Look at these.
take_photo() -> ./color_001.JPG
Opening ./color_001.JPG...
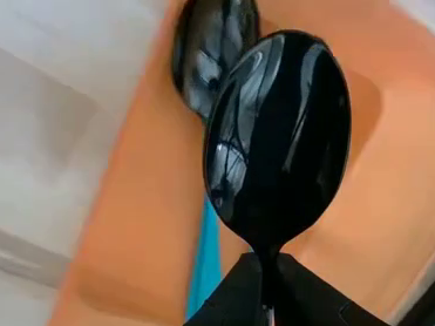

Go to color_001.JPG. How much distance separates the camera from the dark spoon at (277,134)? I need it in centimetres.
8.4 cm

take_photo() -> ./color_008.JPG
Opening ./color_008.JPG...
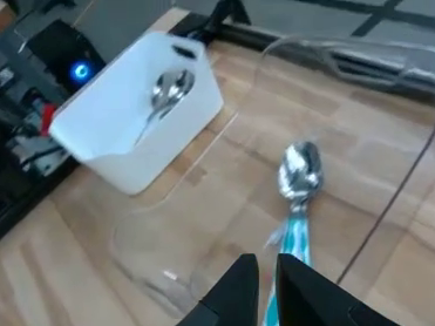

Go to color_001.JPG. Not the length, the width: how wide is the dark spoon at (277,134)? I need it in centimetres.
3.3 cm

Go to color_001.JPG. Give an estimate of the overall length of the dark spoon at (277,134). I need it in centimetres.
4.8 cm

